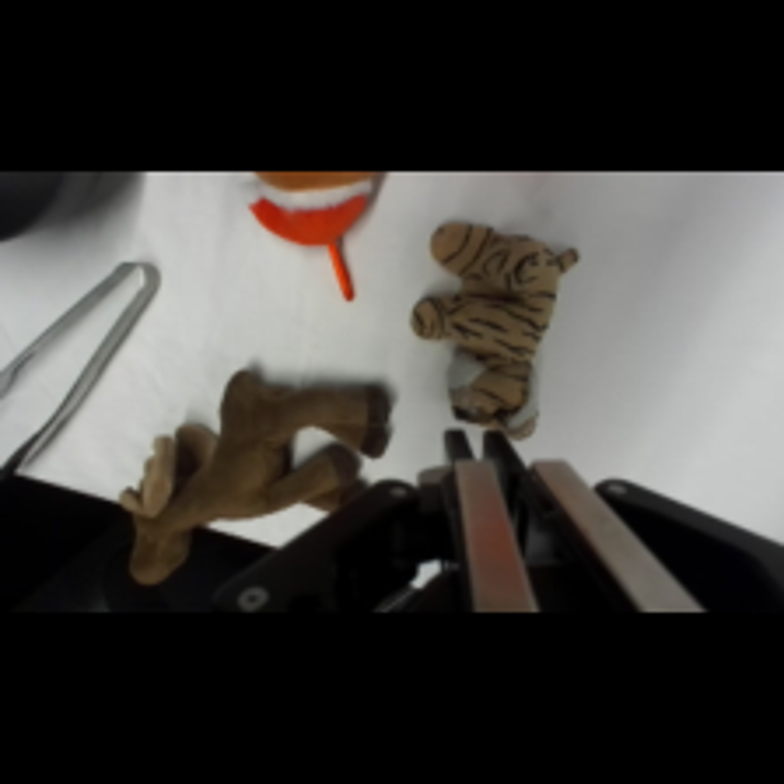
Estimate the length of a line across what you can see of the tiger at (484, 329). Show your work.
Real size ≈ 11.9 cm
Edge pixels: (462, 419), (508, 235)
Size in the image = √((508 − 462)² + (419 − 235)²) = 190 px
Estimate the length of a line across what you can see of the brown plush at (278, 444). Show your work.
Real size ≈ 20.8 cm
Edge pixels: (127, 508), (385, 400)
Size in the image = √((385 − 127)² + (508 − 400)²) = 280 px
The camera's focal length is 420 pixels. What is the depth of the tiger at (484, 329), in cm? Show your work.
Depth = focal length × real size ÷ size in the image = 420 × 11.9 ÷ 190 = 26.3 cm
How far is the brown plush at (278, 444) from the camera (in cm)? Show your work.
Depth = focal length × real size ÷ size in the image = 420 × 20.8 ÷ 280 = 31.2 cm
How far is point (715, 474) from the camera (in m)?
0.335
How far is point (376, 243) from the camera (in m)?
0.297
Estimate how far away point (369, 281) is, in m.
0.306
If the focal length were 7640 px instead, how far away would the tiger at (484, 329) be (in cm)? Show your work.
Depth = focal length × real size ÷ size in the image = 7640 × 11.9 ÷ 190 = 478.5 cm
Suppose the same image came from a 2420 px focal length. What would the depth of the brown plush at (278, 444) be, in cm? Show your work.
Depth = focal length × real size ÷ size in the image = 2420 × 20.8 ÷ 280 = 179.8 cm
